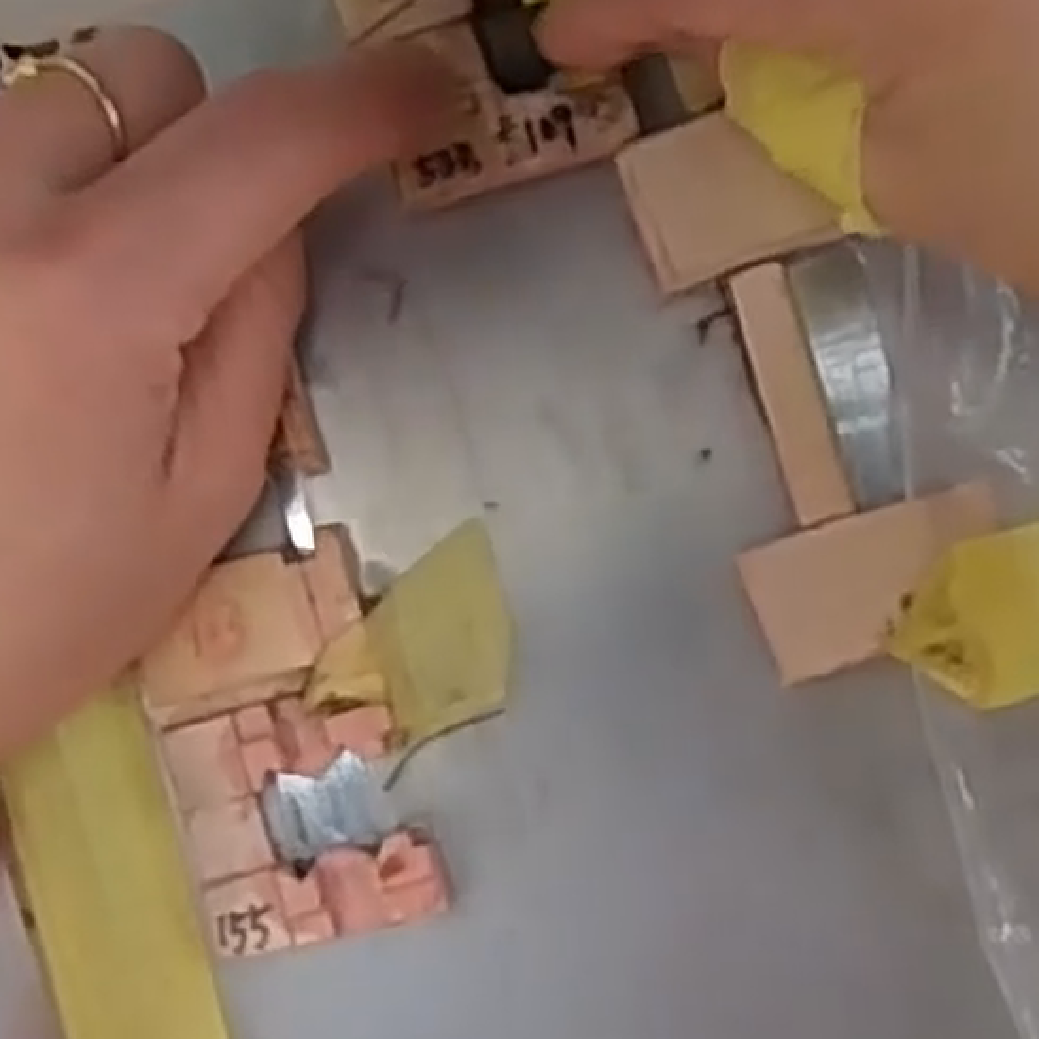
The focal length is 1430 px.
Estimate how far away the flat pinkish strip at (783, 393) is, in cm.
21.0
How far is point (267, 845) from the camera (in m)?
0.21
